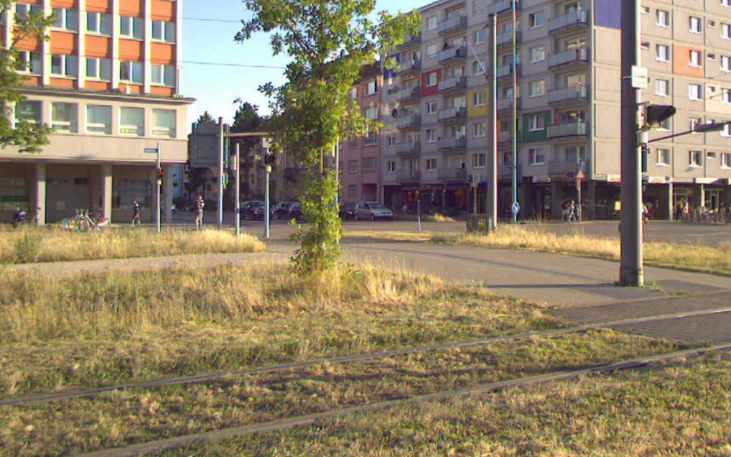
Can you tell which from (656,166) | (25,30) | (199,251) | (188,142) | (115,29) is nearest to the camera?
(199,251)

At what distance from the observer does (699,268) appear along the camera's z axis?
45.2 ft

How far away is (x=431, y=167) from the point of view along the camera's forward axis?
2844 inches

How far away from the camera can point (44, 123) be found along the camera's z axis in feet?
120

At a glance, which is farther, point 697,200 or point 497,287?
point 697,200

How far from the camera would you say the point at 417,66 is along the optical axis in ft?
242

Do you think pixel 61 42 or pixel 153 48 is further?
pixel 153 48

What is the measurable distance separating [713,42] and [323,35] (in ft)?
207

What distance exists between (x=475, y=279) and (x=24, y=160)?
4508 cm

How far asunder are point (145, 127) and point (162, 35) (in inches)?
245

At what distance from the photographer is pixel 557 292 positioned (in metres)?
10.5

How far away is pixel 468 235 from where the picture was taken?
2142 centimetres

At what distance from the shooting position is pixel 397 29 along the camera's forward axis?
392 inches

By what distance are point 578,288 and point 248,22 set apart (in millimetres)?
6279

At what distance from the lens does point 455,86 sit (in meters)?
68.8

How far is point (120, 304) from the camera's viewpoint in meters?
9.37

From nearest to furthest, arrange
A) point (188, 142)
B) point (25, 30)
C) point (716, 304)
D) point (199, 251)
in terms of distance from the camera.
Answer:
point (716, 304) < point (199, 251) < point (25, 30) < point (188, 142)

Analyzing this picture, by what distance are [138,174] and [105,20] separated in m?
12.1

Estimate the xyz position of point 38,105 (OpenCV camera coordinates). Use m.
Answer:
(-19.98, -7.16, 42.35)

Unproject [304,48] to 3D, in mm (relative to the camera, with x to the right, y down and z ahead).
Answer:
(-884, -2494, 10047)

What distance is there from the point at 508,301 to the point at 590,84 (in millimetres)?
49302

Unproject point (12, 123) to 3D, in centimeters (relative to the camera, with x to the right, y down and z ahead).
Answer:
(-1865, -530, 3664)

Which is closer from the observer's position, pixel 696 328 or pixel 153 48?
pixel 696 328
